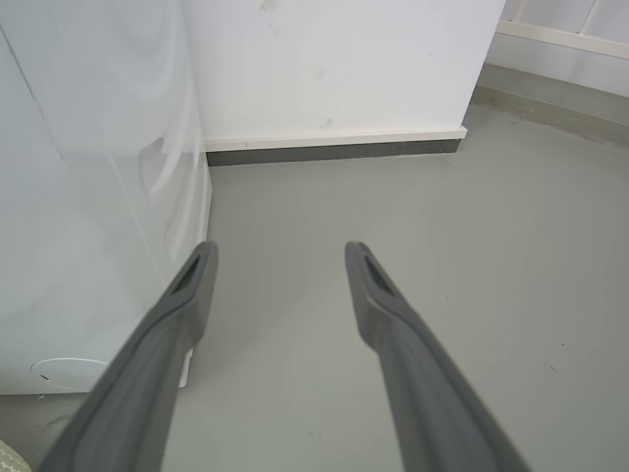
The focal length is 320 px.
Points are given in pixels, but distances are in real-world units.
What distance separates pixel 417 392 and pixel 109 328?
12.99 inches

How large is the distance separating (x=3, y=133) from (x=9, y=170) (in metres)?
0.03

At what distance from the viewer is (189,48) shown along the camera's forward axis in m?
0.67

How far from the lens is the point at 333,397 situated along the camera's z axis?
1.531 ft

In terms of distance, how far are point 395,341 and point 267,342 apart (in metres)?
0.47

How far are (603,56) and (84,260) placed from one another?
5.382ft

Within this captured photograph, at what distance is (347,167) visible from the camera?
89.2cm

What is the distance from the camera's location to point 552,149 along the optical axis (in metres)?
1.01

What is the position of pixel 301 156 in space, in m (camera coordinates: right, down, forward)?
(-0.036, -0.219, 0.886)

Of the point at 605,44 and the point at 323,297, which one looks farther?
the point at 605,44

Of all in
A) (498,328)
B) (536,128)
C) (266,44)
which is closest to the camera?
(498,328)

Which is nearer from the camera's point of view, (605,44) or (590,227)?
(590,227)

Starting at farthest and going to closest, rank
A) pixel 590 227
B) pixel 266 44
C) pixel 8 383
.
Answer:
pixel 590 227 → pixel 266 44 → pixel 8 383

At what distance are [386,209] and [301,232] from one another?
0.21 metres

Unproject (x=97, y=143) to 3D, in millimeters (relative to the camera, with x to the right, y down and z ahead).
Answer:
(-155, -66, 214)

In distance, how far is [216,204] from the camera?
75.7 centimetres

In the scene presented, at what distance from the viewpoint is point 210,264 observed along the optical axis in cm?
9.9

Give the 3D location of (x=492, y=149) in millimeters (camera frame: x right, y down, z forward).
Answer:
(517, -255, 998)

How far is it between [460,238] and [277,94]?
1.732 ft

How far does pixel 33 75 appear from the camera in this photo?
146 mm

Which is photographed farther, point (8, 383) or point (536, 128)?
point (536, 128)

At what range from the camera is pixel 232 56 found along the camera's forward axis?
2.279ft

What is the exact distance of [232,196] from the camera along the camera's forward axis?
2.558 ft
